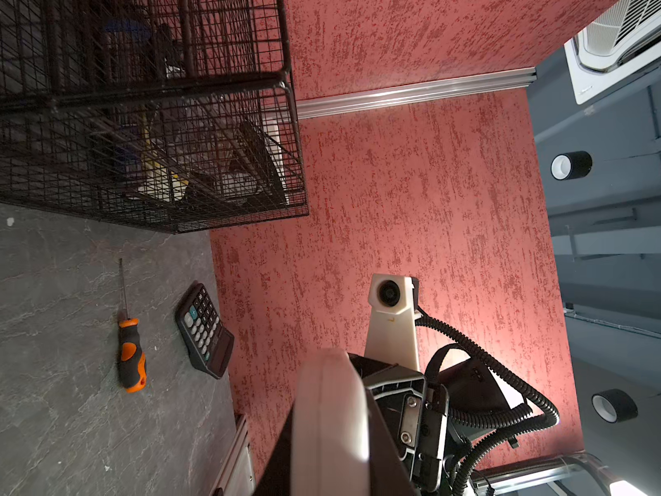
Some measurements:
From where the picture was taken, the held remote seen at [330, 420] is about 6.2 cm away.
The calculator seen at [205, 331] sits 52.9 cm from the camera.
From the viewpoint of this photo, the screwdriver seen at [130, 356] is 33.2 cm away.
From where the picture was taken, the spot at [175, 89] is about 12.6 cm away.
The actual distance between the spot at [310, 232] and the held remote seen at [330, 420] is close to 70.7 cm.
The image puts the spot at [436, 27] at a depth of 54.7 cm.
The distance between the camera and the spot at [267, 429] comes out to 74.8 cm.
